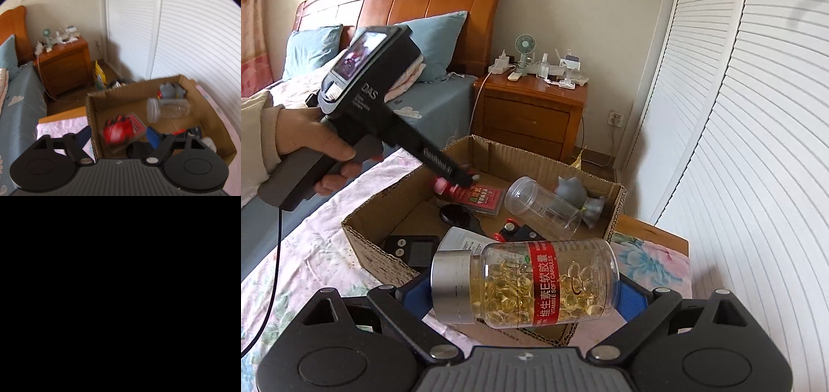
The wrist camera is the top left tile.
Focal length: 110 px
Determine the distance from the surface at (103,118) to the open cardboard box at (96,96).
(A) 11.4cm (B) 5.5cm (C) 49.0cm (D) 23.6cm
(B)
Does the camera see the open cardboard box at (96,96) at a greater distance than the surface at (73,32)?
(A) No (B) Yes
(A)
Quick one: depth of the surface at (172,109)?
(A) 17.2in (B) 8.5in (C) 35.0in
(B)
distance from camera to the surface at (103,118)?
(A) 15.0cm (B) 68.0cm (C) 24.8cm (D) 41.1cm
(C)
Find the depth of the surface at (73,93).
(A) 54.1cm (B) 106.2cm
(B)
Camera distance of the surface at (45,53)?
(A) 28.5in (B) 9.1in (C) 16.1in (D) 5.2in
(A)
